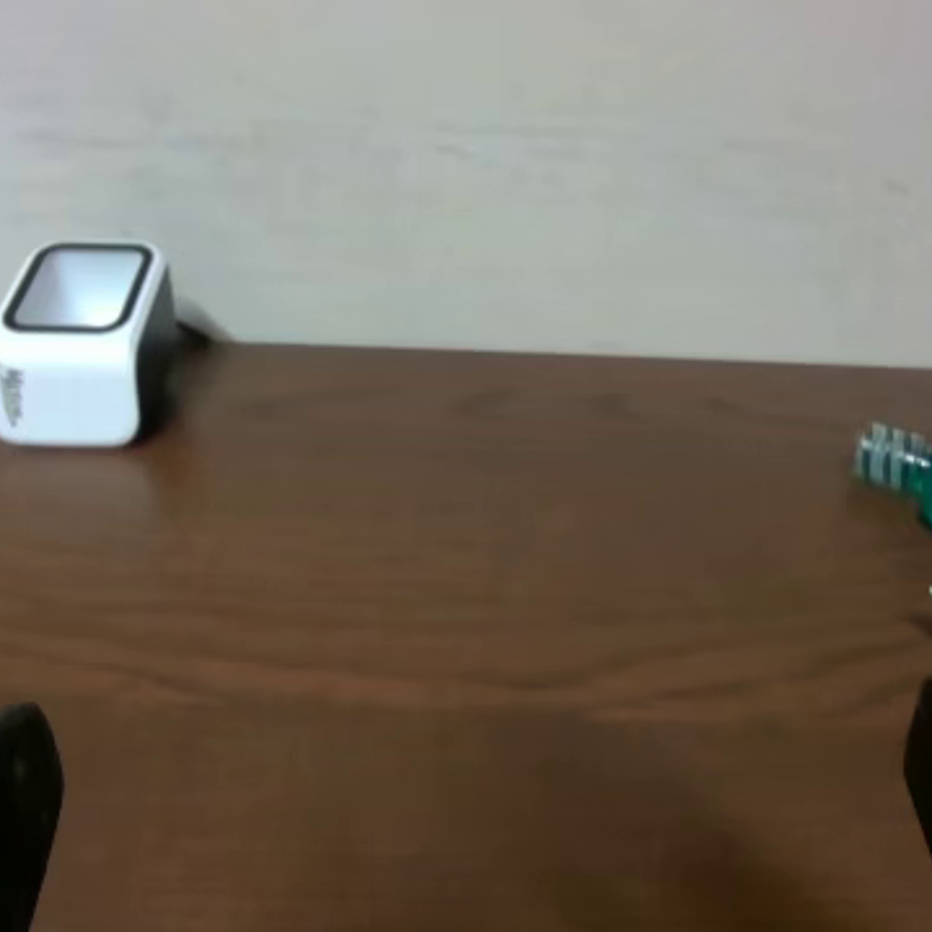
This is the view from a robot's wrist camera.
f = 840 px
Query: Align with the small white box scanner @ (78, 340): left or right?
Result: left
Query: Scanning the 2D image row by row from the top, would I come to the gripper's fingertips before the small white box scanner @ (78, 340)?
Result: no
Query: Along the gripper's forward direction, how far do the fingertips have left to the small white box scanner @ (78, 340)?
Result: 0.368 metres
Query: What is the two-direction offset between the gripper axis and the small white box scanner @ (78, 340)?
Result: left 0.213 metres, down 0.057 metres
